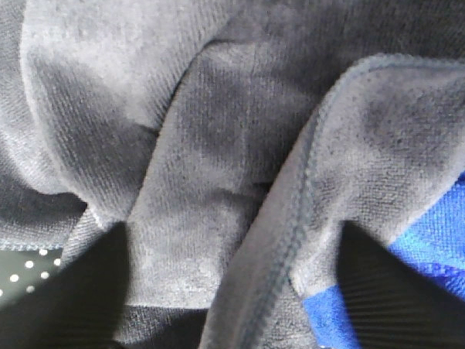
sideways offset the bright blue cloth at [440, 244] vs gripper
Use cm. Roughly 7.9 cm to the right for the bright blue cloth at [440, 244].
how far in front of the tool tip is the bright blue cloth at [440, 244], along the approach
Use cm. Still 2.0 cm.
